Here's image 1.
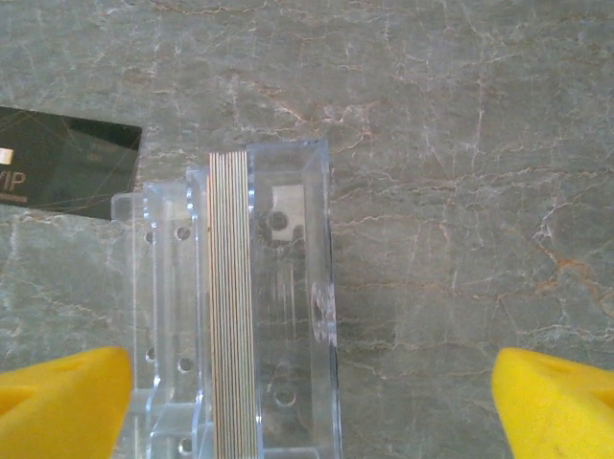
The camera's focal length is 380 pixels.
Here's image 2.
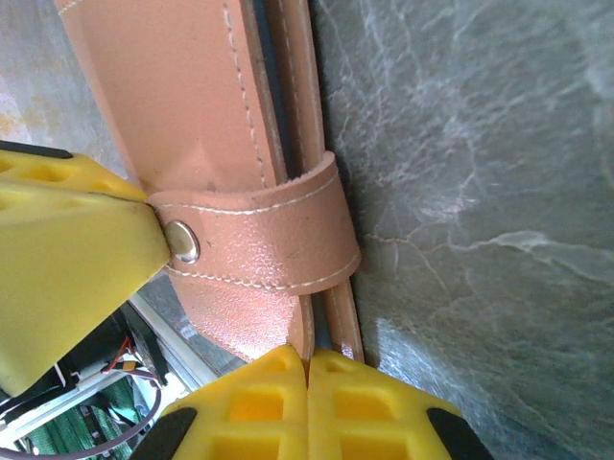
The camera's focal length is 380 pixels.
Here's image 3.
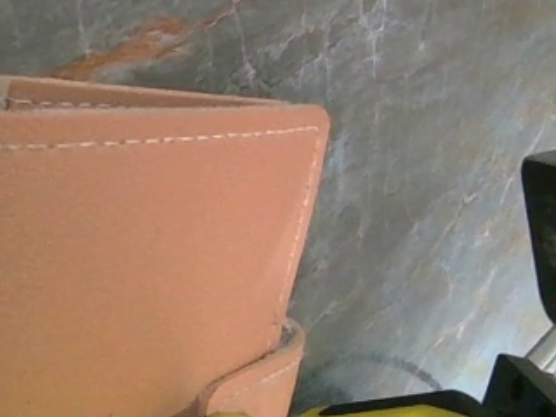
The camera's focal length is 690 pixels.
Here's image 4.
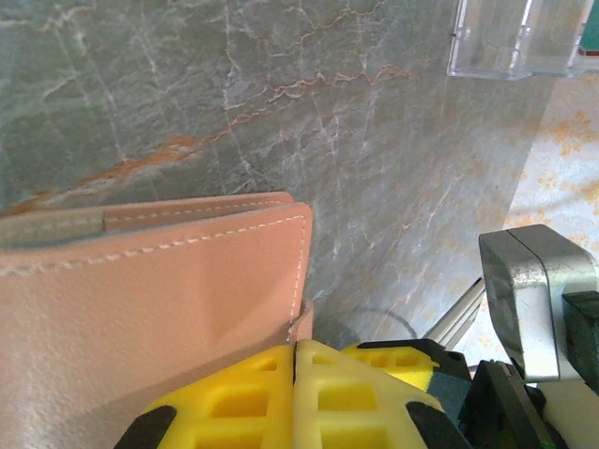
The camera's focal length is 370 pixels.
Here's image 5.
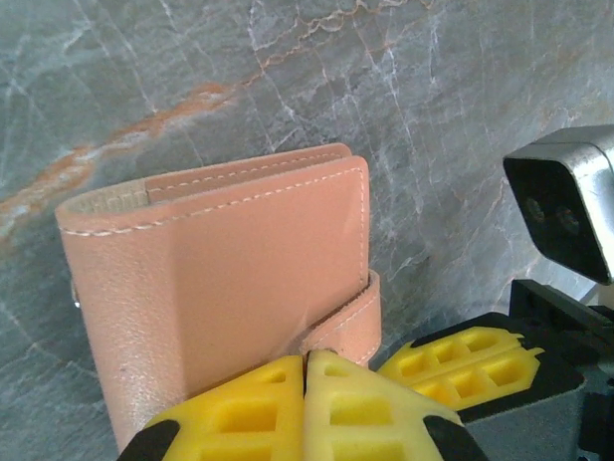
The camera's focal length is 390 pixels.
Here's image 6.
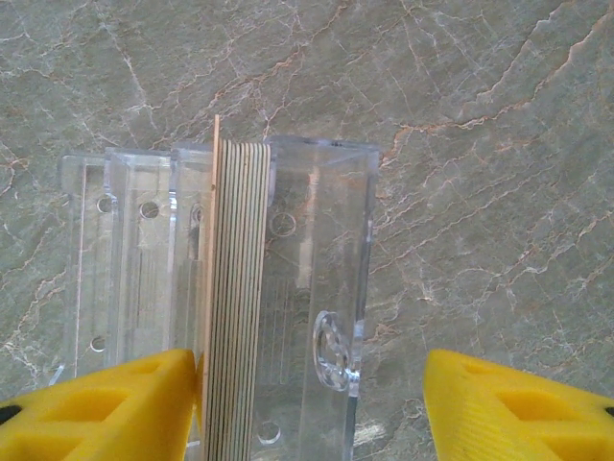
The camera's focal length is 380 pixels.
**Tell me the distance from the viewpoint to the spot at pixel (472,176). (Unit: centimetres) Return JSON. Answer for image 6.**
{"value_cm": 18.7}

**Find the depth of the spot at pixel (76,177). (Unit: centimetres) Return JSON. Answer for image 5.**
{"value_cm": 7.5}

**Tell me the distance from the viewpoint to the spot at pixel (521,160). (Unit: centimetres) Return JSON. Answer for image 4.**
{"value_cm": 46.0}

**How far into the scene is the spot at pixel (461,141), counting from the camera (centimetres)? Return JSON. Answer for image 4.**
{"value_cm": 25.0}

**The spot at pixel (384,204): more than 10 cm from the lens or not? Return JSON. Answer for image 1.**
{"value": true}

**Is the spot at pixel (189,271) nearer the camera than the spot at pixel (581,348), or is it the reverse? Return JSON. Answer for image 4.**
{"value": "spot at pixel (189,271)"}

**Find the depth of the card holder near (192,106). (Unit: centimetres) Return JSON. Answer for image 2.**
{"value_cm": 7.2}

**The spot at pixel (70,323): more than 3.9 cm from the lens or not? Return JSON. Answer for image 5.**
{"value": true}

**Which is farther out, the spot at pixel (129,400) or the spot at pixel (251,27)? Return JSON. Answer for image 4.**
{"value": "spot at pixel (251,27)"}

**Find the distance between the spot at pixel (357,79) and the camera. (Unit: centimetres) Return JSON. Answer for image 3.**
{"value_cm": 14.5}

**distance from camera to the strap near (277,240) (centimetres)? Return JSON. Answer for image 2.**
{"value_cm": 6.3}

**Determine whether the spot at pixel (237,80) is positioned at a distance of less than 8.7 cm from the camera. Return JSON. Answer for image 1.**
{"value": false}

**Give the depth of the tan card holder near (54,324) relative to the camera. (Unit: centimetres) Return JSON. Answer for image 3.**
{"value_cm": 6.8}

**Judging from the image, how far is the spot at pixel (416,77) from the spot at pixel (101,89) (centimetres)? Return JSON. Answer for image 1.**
{"value_cm": 17.7}

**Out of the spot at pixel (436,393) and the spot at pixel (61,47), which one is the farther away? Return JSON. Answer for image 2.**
{"value": "spot at pixel (61,47)"}

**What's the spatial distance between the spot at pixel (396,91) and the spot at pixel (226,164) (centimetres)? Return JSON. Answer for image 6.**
{"value_cm": 13.0}

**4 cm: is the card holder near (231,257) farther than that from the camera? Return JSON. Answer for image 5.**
{"value": true}

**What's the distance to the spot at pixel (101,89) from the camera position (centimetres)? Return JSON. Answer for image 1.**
{"value_cm": 20.8}

